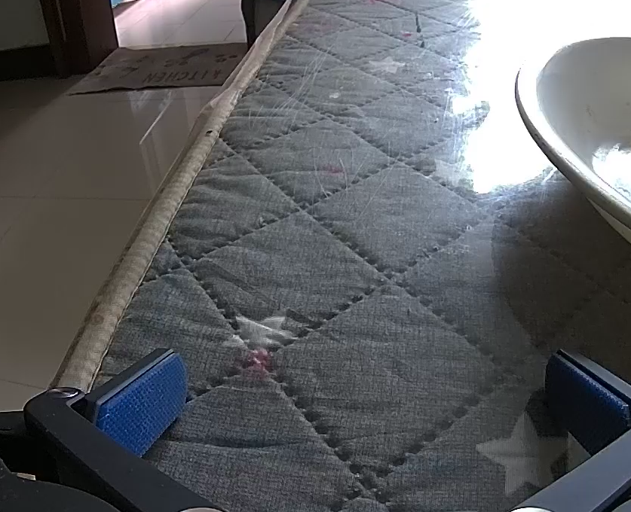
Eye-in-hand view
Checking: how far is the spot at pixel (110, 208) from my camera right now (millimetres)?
Approximately 1364 millimetres.

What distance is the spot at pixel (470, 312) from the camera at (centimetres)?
I'd say 17.5 centimetres.

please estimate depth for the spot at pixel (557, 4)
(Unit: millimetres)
Around 445 millimetres.

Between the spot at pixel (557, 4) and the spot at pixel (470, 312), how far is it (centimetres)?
It's about 40.4 centimetres.

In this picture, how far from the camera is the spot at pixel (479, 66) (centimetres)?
It's 33.0 centimetres away.

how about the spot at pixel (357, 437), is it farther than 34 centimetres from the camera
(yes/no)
no

